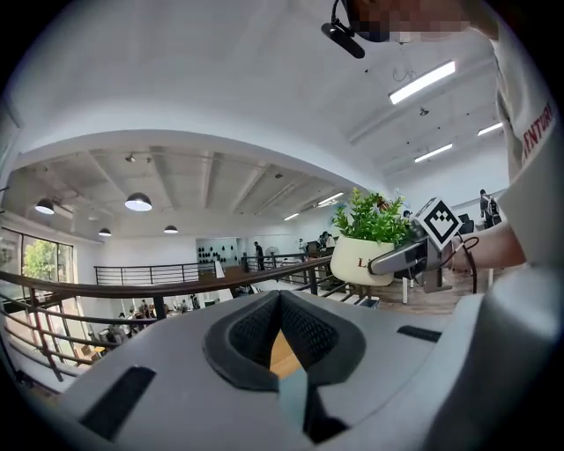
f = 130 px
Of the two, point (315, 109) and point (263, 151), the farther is point (315, 109).
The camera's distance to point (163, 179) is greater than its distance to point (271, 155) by 209 cm.
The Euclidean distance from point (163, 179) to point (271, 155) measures 440 cm.
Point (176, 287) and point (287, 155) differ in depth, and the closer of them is point (176, 287).
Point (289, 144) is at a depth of 151 cm.
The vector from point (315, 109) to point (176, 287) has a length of 352 cm.
